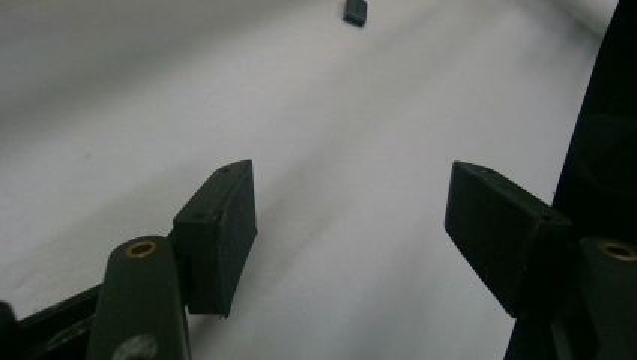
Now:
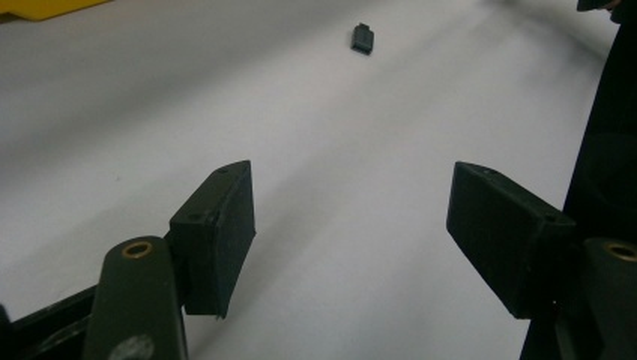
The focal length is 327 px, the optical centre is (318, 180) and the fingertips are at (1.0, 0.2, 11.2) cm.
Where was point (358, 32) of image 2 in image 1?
[350, 2]
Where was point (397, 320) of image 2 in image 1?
[389, 318]
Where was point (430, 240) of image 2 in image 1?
[424, 236]
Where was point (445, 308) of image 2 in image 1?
[436, 304]
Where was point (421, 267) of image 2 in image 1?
[414, 263]
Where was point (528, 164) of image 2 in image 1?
[522, 146]
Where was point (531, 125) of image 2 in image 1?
[527, 106]
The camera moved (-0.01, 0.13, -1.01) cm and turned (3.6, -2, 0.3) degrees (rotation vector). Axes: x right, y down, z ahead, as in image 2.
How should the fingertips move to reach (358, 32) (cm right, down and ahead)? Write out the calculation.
In image 1: (350, 2)
Lens distortion: small
Without the rotation = (350, 2) rotated by (-3.6, 2, -0.3) degrees = (360, 27)
Disparity in y = 27 - 32 = -5 px, too small to triangulate
Estimated depth: about 22.4 cm
Right of the camera = (x - centre x) * depth / focal length = (358 - 318) * 22.4 / 327 = 2.7 cm
Down from the camera = (y - centre y) * depth / focal length = (32 - 180) * 22.4 / 327 = -10.1 cm
Offset = (right, down, depth) - fingertips = (2.7, -10.1, 22.4) - (1.0, 0.2, 11.2) = (1.7, -10.3, 11.2) cm
Between the fingers? no
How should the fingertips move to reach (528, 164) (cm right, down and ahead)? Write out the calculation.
In image 1: (522, 146)
Lens distortion: small
Without the rotation = (522, 146) rotated by (-3.6, 2, -0.3) degrees = (537, 165)
Disparity in x = 537 - 528 = 9 px, too small to triangulate
Estimated depth: about 22.8 cm
Right of the camera = (x - centre x) * depth / focal length = (528 - 318) * 22.8 / 327 = 14.6 cm
Down from the camera = (y - centre y) * depth / focal length = (164 - 180) * 22.8 / 327 = -1.1 cm
Offset = (right, down, depth) - fingertips = (14.6, -1.1, 22.8) - (1.0, 0.2, 11.2) = (13.6, -1.3, 11.6) cm
Between the fingers? no
